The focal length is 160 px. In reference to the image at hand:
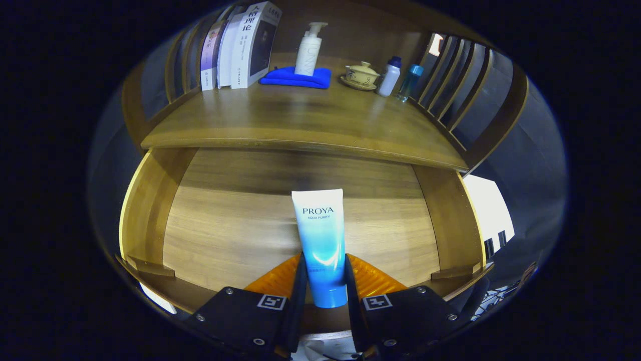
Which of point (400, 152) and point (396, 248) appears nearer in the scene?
point (400, 152)

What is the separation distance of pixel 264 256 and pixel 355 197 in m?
0.179

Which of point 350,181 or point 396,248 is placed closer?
point 396,248

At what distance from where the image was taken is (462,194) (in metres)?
0.207

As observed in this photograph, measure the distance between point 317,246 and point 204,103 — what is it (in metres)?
0.302

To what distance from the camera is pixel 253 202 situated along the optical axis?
233mm

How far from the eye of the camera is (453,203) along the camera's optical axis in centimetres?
22.7

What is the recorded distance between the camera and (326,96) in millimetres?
245

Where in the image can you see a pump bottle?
(308, 50)

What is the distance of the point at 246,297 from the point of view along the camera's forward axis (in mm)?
60

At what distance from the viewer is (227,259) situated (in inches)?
6.92

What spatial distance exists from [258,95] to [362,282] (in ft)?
1.000

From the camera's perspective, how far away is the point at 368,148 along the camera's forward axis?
0.170 m

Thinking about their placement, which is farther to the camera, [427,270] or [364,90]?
[364,90]

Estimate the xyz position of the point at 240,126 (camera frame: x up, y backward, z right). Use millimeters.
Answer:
(80, -158, -96)

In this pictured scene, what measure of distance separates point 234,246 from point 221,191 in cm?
10.4

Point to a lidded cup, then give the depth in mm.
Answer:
(360, 75), 267 mm

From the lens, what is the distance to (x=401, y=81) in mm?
335

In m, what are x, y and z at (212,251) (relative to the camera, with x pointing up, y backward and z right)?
(-0.106, -0.175, -0.160)

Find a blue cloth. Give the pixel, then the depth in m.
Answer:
(320, 78), 0.259 m
